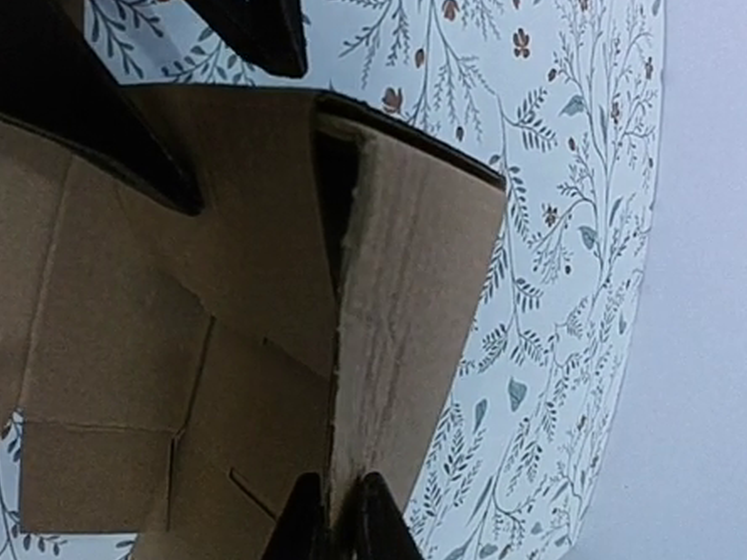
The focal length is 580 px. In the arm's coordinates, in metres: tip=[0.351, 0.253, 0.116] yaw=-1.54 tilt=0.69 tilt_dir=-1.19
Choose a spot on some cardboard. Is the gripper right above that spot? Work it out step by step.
Cardboard: at (189, 362)
Where the gripper would land: (135, 313)
Gap right in the image ≈ 0.016 m
Gap up in the image ≈ -0.024 m
Image right, in the arm's axes = (cos(yaw), sin(yaw)) = (cos(-1.54), sin(-1.54)) = (0.031, -1.000)
Image up, in the arm's axes = (-sin(yaw), cos(yaw)) = (1.000, 0.031)
Move = gap right * image right + gap up * image up = 0.016 * (0.031, -1.000) + (-0.024) * (1.000, 0.031) = (-0.024, -0.017) m
Goal = tip + move = (0.351, 0.253) + (-0.024, -0.017) = (0.327, 0.236) m
Length of the move = sqrt((-0.024)^2 + (-0.017)^2) = 0.029 m
Lined up (within 0.02 m)? 0.029 >= 0.02, so no
